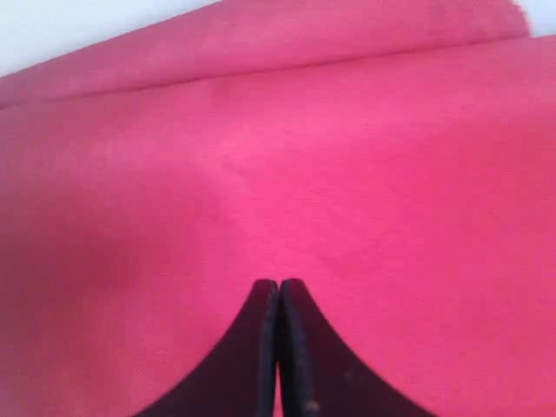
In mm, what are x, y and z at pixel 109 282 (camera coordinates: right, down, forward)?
(-71, 39, 183)

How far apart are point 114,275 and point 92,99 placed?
75 millimetres

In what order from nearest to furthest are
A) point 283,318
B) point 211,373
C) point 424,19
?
point 211,373 < point 283,318 < point 424,19

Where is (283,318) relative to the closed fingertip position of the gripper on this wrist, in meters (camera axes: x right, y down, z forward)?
(0.000, -0.005, -0.023)

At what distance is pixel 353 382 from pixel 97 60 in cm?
16.3

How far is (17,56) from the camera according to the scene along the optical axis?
0.182m

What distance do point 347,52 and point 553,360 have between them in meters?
0.146

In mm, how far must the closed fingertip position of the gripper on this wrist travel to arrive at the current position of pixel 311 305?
23

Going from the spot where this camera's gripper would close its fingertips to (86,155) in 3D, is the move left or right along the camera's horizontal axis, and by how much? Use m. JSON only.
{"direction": "left", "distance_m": 0.080}

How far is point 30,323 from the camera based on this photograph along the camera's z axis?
0.188 m

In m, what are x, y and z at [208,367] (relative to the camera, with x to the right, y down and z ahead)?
(-0.012, 0.030, 0.074)

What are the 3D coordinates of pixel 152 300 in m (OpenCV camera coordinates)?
(-0.053, 0.046, 0.183)

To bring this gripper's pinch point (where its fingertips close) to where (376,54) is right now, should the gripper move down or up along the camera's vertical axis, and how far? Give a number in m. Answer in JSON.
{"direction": "up", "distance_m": 0.089}

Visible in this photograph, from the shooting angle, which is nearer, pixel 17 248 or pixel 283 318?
pixel 283 318

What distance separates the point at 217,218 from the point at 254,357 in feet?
0.338

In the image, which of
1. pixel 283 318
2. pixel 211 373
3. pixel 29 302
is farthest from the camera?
pixel 29 302

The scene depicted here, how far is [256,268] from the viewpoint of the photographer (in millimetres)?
179

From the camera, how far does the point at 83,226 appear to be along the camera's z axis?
181mm

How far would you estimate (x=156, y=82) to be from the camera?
0.591 ft

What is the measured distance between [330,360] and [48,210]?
149mm

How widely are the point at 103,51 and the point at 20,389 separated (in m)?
0.152

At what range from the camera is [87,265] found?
0.183m

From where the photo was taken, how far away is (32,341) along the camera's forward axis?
0.619ft

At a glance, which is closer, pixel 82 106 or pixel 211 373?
pixel 211 373

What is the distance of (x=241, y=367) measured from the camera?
7.5cm

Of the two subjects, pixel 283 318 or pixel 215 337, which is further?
pixel 215 337

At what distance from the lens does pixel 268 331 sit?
0.088 m
